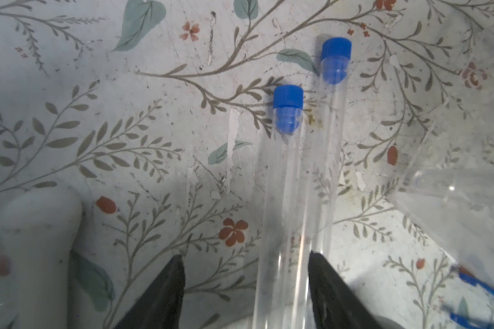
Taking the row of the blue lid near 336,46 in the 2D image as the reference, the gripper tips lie below it.
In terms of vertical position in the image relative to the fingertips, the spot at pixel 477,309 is further down.
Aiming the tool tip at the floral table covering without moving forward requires 2.6 in left and 2.9 in up.
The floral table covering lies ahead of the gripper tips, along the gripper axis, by 2.2 in.
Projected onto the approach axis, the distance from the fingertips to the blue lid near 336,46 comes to 2.4 in.
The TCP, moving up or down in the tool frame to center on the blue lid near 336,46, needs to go 3.1 in up.
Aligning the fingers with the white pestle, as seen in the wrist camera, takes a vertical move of 1.1 in up.
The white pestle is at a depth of 3.2 in.
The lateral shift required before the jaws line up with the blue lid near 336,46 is 1.9 in right.
